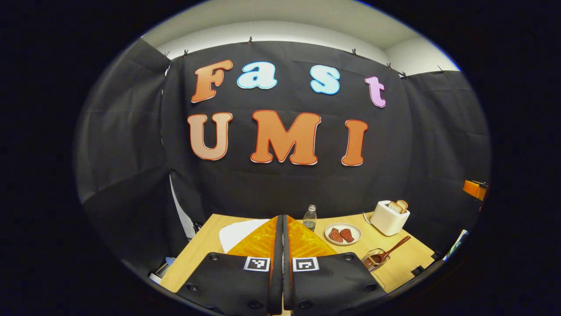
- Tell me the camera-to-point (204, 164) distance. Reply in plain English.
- The depth is 0.749m.
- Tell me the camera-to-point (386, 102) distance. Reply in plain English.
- Estimated at 0.669m.
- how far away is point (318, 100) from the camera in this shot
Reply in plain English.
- Looks like 0.660m.
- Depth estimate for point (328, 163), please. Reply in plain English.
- Point (328, 163) sits about 0.715m away.
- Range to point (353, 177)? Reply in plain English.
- It's about 0.730m away.
